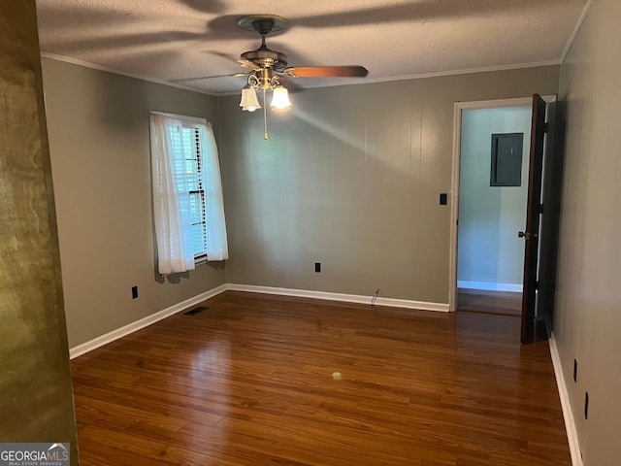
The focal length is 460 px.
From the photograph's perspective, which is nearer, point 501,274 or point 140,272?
point 140,272

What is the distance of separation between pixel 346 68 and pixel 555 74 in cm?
222

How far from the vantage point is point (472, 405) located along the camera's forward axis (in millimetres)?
2736

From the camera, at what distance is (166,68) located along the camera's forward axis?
3826 millimetres

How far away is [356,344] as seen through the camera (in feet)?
12.3

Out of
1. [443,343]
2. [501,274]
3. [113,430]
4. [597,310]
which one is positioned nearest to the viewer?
[597,310]

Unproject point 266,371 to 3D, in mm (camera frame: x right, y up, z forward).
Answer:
(-314, -984, 3270)

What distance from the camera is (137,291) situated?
420 centimetres

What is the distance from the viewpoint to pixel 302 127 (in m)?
4.83

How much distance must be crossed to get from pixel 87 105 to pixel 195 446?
2.70 m

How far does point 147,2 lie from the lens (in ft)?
7.70

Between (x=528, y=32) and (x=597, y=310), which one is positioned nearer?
(x=597, y=310)

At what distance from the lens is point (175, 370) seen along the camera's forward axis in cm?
333

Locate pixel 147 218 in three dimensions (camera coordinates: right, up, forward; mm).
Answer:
(-1507, 130, 4262)

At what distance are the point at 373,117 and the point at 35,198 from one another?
3.86 meters

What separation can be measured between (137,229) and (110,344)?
1.02 m

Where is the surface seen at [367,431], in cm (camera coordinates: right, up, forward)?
(31, -107, 249)

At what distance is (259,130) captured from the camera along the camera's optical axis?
5.03 m

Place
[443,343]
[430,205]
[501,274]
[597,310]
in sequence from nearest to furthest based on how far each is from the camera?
1. [597,310]
2. [443,343]
3. [430,205]
4. [501,274]

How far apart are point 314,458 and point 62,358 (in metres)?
1.55

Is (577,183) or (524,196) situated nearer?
(577,183)

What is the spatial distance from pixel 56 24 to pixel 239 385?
2478mm

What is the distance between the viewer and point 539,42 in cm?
323
